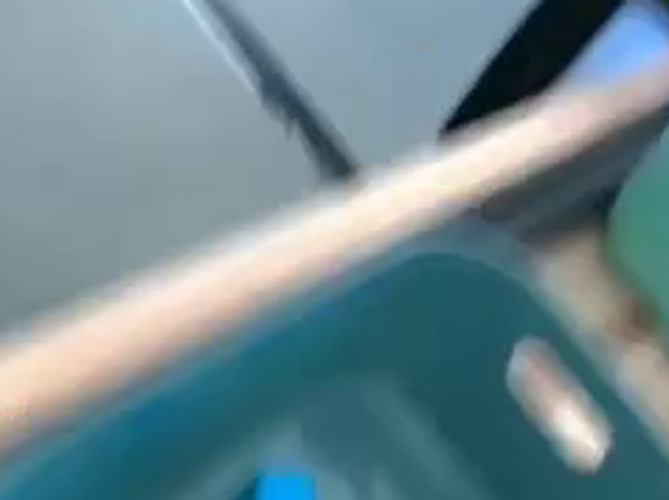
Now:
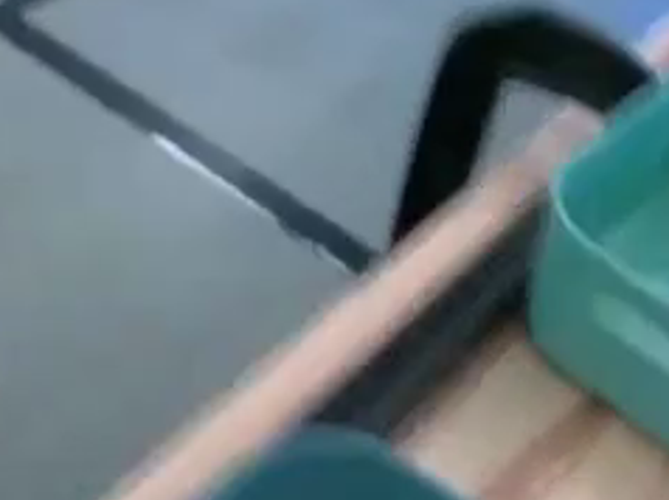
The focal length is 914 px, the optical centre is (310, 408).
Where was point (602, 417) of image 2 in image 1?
[639, 330]
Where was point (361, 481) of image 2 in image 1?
[486, 294]
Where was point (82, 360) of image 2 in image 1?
[28, 161]
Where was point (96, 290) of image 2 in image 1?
[60, 95]
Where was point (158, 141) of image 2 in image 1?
out of view
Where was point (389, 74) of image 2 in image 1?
out of view
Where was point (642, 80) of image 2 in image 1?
out of view
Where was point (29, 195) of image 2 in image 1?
out of view
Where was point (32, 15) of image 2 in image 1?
out of view
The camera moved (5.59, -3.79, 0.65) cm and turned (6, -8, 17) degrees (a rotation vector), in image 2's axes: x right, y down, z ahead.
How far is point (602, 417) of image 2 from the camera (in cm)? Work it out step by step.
Match in image 1: (639, 330)
Lens distortion: small
Corrected for the turn = (639, 330) rotated by (-6, 8, -17) degrees = (760, 306)
Shift in x = 760 - 602 = 158 px
Pixels from centre = 760 - 310 = 450 px
Depth = (focal length × move right - pixels from centre × move ahead) / shift = (914 × 5.59 - 450 × 0.65) / 158 = (5109.26 - 292.5) / 158 = 4816.76 / 158 = 30.5 cm
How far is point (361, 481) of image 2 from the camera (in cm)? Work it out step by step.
Match in image 1: (486, 294)
Lens distortion: small
Corrected for the turn = (486, 294) rotated by (-6, 8, -17) degrees = (590, 320)
Shift in x = 590 - 361 = 229 px
Pixels from centre = 590 - 310 = 280 px
Depth = (focal length × move right - pixels from centre × move ahead) / shift = (914 × 5.59 - 280 × 0.65) / 229 = (5109.26 - 182) / 229 = 4927.26 / 229 = 21.5 cm
